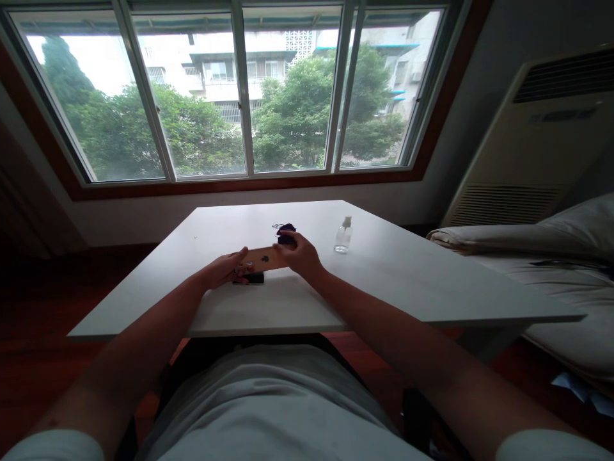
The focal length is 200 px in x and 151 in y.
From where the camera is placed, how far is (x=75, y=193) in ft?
4.373

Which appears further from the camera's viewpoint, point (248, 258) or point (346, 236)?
point (346, 236)

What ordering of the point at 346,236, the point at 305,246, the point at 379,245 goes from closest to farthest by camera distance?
the point at 305,246 → the point at 346,236 → the point at 379,245

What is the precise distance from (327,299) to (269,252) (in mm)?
183

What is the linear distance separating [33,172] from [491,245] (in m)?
3.541

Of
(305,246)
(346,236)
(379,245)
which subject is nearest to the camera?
(305,246)

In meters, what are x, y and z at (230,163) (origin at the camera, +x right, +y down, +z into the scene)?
(-2.901, -3.487, 7.257)

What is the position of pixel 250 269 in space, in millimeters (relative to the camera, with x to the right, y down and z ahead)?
(-135, 125, 467)

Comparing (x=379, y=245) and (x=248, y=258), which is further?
(x=379, y=245)

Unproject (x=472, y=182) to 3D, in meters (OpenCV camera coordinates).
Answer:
(1.312, -0.531, 2.078)

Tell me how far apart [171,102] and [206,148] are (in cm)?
236.5

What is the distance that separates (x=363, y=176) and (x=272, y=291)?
2.035 metres

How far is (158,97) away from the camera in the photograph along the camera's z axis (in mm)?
4646

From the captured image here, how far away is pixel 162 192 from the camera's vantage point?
5.212ft

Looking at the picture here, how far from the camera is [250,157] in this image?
1.616 metres

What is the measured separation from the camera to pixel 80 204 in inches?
57.02

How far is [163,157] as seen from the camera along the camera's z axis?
1.393m

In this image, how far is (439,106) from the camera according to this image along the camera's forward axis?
1964 mm

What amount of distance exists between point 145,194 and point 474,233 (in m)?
2.547

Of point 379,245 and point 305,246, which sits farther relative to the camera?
point 379,245

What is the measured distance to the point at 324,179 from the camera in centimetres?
204.4

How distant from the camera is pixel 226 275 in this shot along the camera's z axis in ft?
1.421

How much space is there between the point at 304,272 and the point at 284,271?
0.363 feet
